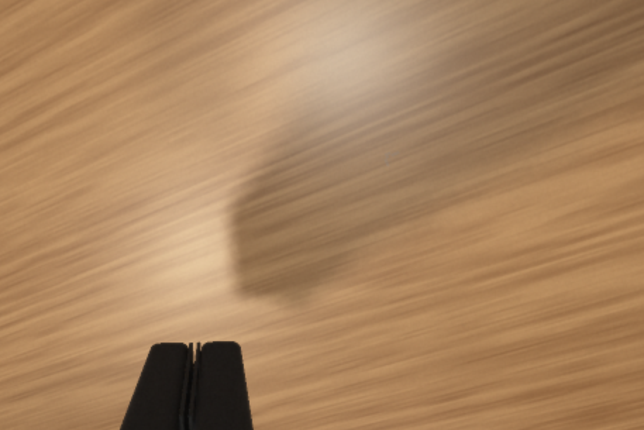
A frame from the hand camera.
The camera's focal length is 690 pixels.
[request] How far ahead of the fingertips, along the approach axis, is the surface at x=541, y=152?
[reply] About 14 mm.
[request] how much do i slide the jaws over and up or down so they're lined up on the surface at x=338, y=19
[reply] Jog 27 mm to the right and 70 mm up.
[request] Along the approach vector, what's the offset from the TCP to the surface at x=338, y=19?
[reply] Around 19 mm to go.
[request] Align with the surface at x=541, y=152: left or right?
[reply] Right, that's it.
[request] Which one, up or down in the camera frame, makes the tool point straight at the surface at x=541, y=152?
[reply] Needs to go up.
